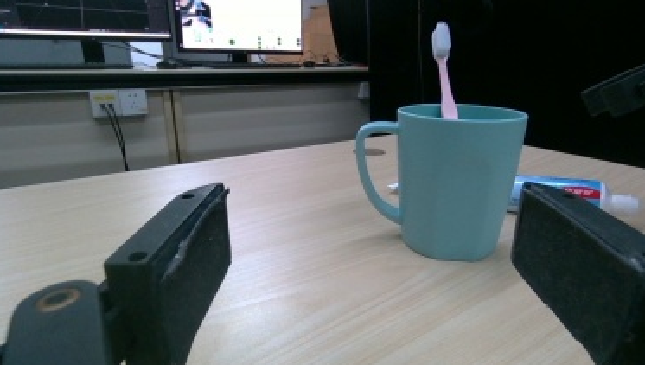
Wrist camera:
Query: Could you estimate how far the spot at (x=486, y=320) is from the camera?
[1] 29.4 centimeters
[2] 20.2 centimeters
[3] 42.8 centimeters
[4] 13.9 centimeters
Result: 2
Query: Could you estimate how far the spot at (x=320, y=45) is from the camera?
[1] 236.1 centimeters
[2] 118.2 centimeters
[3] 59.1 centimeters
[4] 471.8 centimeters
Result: 1
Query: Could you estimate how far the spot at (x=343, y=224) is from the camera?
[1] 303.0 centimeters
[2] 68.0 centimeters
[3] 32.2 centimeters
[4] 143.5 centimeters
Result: 3
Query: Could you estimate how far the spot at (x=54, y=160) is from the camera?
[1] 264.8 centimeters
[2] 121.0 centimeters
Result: 2
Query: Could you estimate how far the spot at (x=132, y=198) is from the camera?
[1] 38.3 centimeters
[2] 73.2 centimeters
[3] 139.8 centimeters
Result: 1
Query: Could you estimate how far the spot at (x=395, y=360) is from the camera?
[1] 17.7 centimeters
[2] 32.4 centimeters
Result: 1
